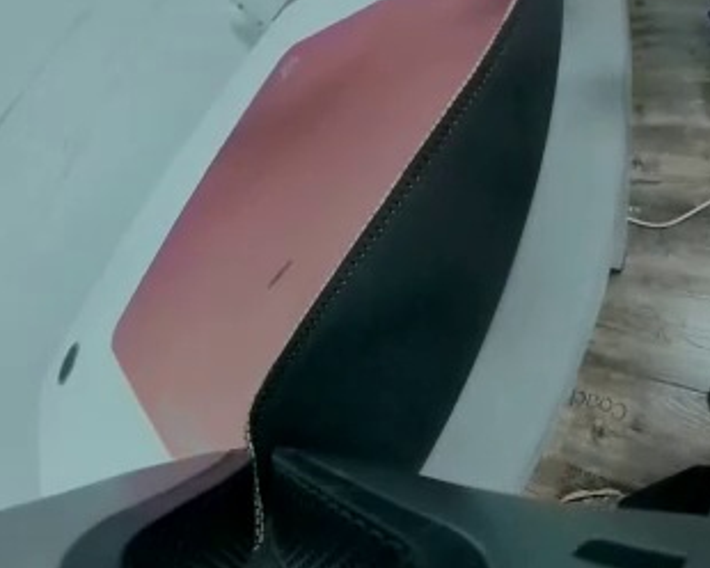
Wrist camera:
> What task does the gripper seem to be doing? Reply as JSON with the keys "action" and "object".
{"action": "gripping the edge, possibly to fold or lift it", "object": "flat sheet with a stitched edge"}
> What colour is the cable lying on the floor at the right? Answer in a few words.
White
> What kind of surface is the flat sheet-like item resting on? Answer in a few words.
A smooth white tabletop
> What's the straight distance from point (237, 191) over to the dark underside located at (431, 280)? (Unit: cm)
21.9
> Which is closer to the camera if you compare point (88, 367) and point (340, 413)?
point (340, 413)
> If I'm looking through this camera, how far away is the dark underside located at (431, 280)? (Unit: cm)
13.3
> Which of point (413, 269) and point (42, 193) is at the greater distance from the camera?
point (42, 193)
